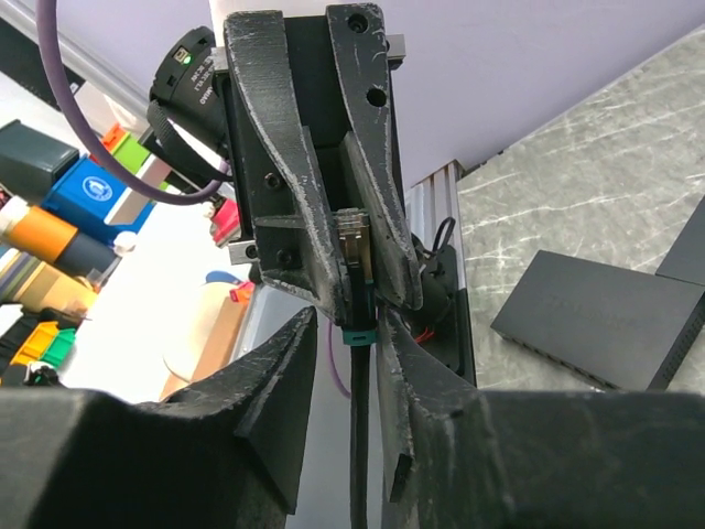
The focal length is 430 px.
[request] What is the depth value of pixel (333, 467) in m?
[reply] Its depth is about 0.532 m.
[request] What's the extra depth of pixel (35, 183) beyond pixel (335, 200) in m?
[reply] 2.127 m farther.
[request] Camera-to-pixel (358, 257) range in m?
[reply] 0.131 m from the camera.
